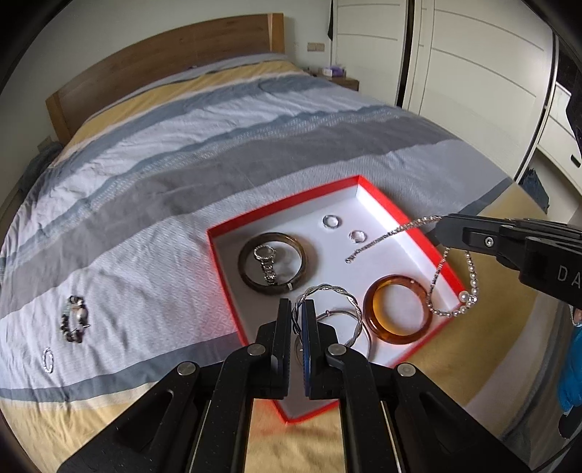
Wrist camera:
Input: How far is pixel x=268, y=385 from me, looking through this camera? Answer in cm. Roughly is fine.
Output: 7 cm
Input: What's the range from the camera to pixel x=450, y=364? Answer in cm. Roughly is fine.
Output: 16 cm
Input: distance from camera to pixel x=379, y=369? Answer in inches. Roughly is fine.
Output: 3 in
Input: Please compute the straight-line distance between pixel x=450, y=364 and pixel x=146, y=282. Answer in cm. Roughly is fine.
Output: 34 cm
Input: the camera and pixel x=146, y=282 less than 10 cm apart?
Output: no
